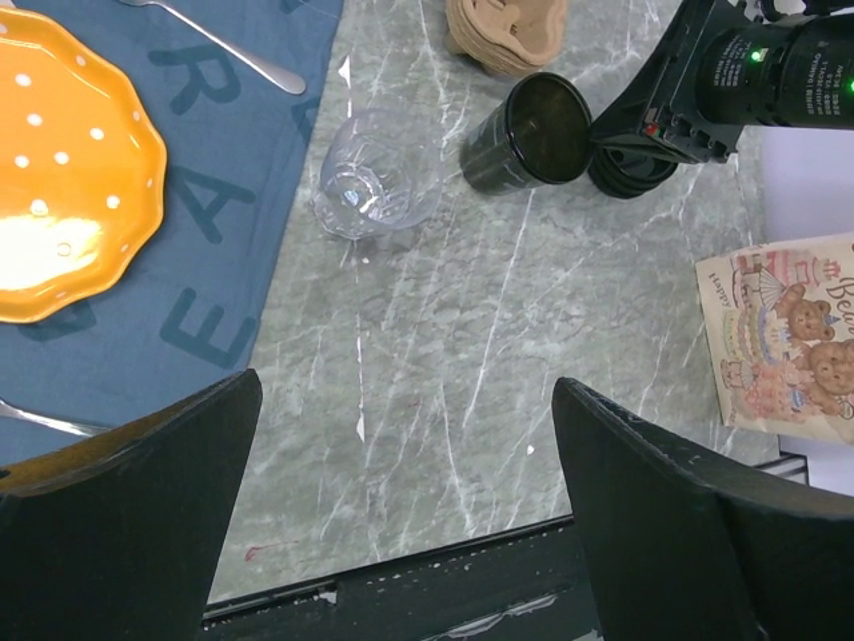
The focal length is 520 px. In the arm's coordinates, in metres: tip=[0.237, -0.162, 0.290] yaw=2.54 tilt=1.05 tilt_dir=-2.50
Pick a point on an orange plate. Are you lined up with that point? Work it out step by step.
Orange plate: at (82, 147)
Where the gripper would land if lowered straight down: (239, 373)
Gap right in the picture ≈ -0.108 m
Gap up in the picture ≈ 0.149 m
Picture right, in the arm's axes = (cos(yaw), sin(yaw)) = (cos(2.54), sin(2.54)) = (-0.824, 0.566)
Picture up, in the arm's axes = (-sin(yaw), cos(yaw)) = (-0.566, -0.824)
Move = gap right * picture right + gap up * picture up = -0.108 * (-0.824, 0.566) + 0.149 * (-0.566, -0.824) = (0.005, -0.184) m
Target = tip + move = (0.237, -0.162) + (0.005, -0.184) = (0.242, -0.346) m
Length of the move = sqrt(0.005^2 + (-0.184)^2) = 0.184 m
Lined up (within 0.02 m)? 0.184 >= 0.02, so no
